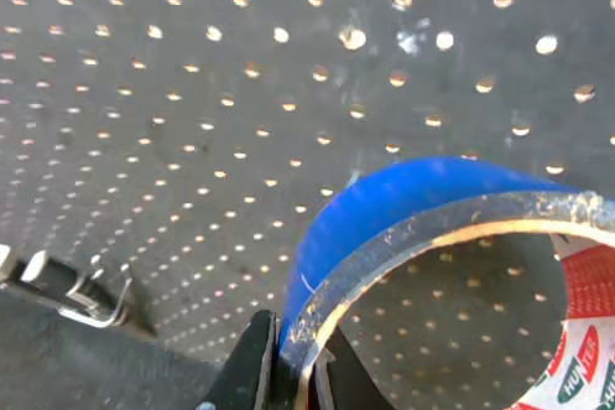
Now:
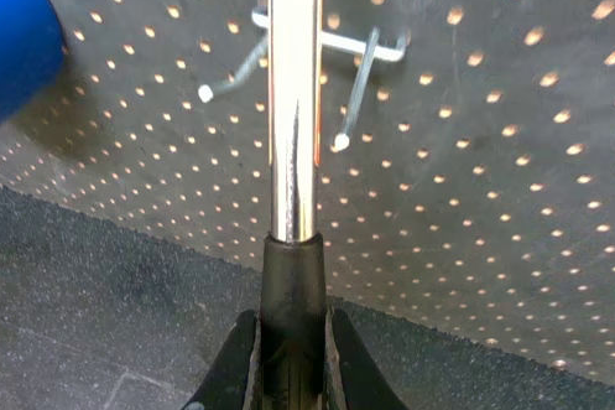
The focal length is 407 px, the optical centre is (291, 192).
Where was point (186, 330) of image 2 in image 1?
out of view
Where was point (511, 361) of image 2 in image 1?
out of view
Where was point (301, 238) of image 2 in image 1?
moved
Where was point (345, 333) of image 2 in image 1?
on the gripper
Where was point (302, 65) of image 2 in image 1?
moved
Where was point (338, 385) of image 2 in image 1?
on the gripper
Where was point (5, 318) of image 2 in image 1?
out of view
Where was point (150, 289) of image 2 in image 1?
out of view
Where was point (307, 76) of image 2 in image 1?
moved
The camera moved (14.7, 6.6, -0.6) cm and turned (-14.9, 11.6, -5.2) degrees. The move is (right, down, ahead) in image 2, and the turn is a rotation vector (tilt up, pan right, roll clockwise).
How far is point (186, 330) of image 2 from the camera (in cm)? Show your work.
In image 1: out of view, so can't triangulate
Estimated depth ≈ 30.7 cm
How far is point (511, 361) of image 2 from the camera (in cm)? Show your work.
In image 1: out of view, so can't triangulate
Estimated depth ≈ 30.9 cm
